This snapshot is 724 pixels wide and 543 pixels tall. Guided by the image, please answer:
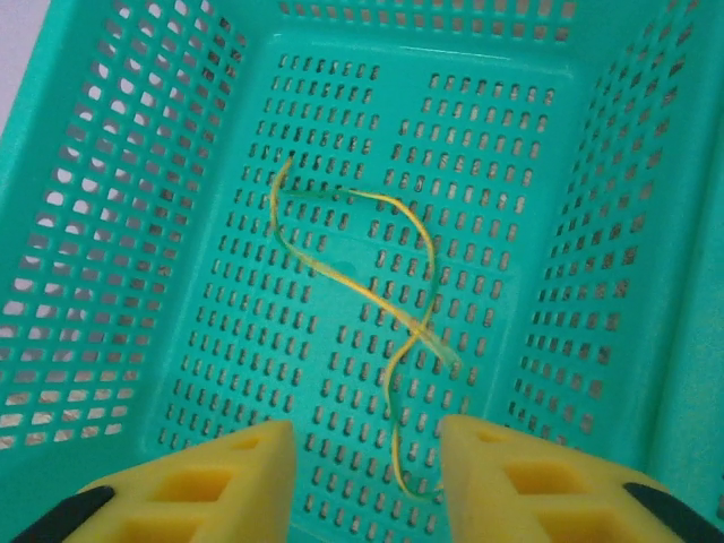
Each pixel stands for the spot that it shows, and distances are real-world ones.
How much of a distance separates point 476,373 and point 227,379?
0.459 ft

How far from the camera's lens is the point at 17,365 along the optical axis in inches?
7.93

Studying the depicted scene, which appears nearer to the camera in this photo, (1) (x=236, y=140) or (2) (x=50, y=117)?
(2) (x=50, y=117)

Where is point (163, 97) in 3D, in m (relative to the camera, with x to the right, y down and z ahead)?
(-0.107, -0.093, 0.234)

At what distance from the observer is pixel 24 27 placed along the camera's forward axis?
345 millimetres

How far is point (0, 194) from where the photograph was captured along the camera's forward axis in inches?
7.24

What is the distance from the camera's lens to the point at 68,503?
62 millimetres

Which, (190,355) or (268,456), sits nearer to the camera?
(268,456)

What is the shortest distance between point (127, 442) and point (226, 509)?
0.240 m

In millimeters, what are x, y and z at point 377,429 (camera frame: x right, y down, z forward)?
(7, 82, 229)

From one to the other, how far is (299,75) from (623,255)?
214 mm

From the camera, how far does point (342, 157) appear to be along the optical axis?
257 millimetres

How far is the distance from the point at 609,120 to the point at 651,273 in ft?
0.314

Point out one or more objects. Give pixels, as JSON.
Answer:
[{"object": "loose yellow-green cable", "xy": [363, 285]}]

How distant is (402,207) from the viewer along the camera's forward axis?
23.8 cm

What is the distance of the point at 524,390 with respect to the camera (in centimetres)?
19.4

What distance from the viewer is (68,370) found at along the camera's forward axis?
22.1cm

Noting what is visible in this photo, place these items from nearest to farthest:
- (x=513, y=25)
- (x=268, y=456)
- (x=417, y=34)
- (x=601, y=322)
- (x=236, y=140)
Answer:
1. (x=268, y=456)
2. (x=601, y=322)
3. (x=513, y=25)
4. (x=417, y=34)
5. (x=236, y=140)
